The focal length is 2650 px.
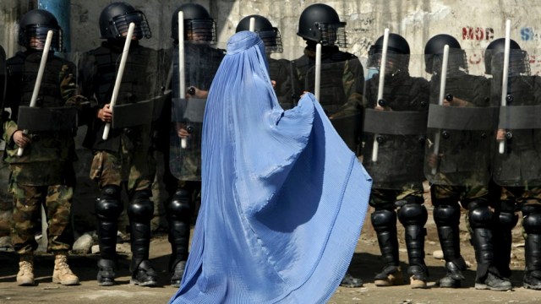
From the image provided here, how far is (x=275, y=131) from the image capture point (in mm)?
15227

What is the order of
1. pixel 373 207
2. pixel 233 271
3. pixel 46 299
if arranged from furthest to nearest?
pixel 373 207 > pixel 46 299 > pixel 233 271

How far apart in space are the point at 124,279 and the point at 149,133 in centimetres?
125

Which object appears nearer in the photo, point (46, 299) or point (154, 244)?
point (46, 299)

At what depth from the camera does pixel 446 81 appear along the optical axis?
19.6 m

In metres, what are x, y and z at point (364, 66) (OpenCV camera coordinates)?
(0.74, -0.67, 20.78)

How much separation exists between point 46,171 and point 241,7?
6507 millimetres

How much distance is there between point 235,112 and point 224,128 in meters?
0.16

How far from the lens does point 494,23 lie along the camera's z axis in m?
25.3

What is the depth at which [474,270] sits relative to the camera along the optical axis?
22453mm

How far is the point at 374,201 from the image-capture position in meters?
20.5

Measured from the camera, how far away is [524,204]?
19.9m

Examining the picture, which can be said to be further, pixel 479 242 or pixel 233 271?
pixel 479 242

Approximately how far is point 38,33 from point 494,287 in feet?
12.8

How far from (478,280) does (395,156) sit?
3.68 feet

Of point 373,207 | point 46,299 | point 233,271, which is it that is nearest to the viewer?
point 233,271

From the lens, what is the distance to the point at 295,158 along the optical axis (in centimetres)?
1512

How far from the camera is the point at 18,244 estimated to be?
20062mm

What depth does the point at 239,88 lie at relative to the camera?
15578mm

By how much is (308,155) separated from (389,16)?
1041 centimetres

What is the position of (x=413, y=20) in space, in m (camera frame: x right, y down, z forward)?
(1.38, -1.26, 25.53)

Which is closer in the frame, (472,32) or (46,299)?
(46,299)

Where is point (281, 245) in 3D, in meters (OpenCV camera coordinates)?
(0.06, 0.53, 15.18)
